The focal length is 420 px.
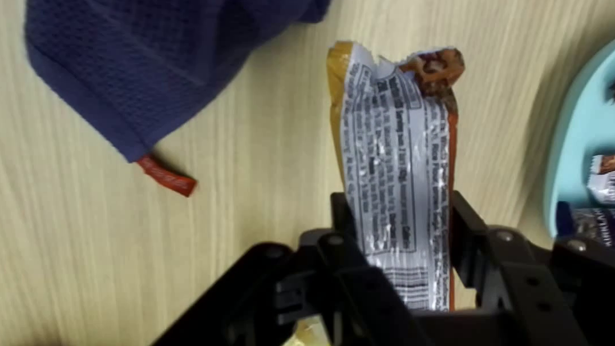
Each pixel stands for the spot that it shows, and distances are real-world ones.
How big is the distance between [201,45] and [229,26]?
0.024 m

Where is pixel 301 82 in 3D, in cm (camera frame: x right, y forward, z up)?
(-0.4, 26.8, 5.8)

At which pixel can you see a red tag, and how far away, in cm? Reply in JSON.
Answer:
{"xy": [171, 178], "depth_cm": 28.5}

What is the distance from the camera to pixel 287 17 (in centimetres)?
22.0

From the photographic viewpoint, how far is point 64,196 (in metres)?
0.295

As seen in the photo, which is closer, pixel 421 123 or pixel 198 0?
pixel 421 123

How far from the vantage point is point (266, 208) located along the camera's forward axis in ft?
1.003

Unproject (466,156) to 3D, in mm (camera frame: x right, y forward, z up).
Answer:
(114, 295, 12)

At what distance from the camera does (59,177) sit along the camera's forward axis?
0.946 ft

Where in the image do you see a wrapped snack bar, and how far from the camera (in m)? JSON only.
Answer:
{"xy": [396, 144], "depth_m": 0.143}

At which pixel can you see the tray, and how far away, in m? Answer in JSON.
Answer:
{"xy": [570, 127], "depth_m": 0.263}

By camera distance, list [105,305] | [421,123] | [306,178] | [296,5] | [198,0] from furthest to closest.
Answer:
[105,305], [306,178], [296,5], [198,0], [421,123]

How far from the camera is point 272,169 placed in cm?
29.3

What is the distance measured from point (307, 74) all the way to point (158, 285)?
201 mm

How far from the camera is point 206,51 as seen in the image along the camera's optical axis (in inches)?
7.57

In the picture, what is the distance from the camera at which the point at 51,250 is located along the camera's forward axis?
31.3 centimetres

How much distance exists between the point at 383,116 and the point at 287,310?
0.070 metres

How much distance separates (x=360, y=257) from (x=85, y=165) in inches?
9.36

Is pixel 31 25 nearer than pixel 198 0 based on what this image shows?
No

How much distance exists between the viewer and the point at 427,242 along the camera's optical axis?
15.0 cm
